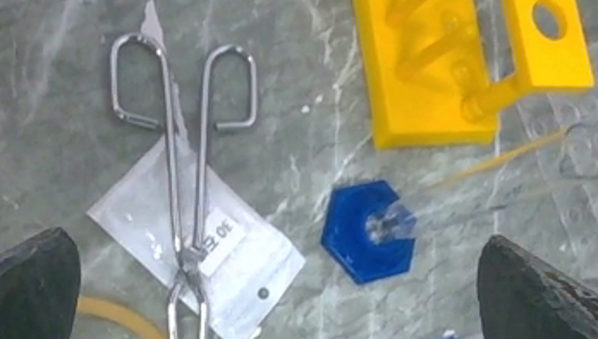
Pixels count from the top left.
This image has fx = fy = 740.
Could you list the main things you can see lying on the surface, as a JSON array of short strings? ["metal tongs", "white packet", "yellow rack", "blue base with a clear stem", "yellowish tube"]
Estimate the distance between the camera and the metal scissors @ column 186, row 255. 355 millimetres
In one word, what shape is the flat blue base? Hexagon
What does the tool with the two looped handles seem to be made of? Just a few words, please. Shiny silver metal
